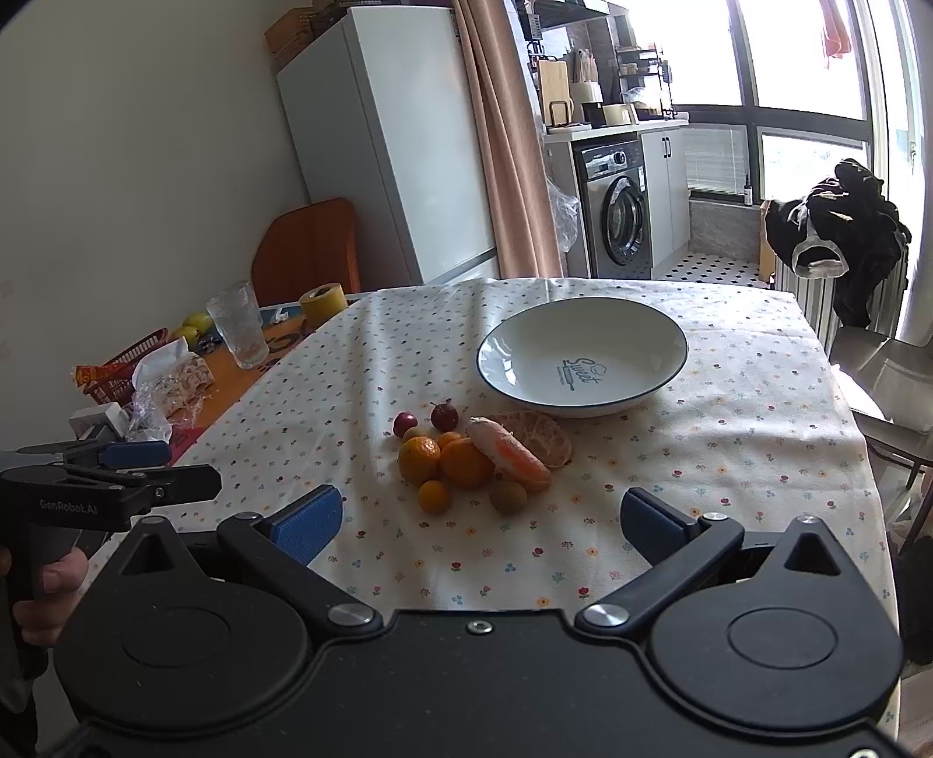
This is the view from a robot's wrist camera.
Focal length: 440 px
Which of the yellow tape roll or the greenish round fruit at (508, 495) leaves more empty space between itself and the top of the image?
The greenish round fruit
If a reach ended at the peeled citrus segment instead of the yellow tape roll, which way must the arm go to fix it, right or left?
Left
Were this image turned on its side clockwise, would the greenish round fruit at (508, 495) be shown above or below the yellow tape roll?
Below
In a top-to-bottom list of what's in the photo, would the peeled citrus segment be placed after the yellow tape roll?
Yes
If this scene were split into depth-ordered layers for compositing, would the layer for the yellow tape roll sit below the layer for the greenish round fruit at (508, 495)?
Yes
